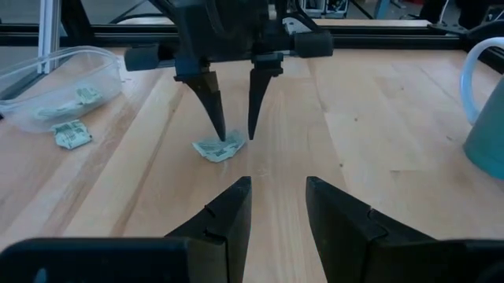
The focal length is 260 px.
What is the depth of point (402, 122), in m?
0.31
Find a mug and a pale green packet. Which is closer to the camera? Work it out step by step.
Mug: pixel (483, 145), depth ≈ 24.2 cm
Pale green packet: pixel (216, 149), depth ≈ 26.8 cm
Depths: 24.2 < 26.8
Answer: mug
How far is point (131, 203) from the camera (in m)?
0.22
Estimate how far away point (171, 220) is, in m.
0.21
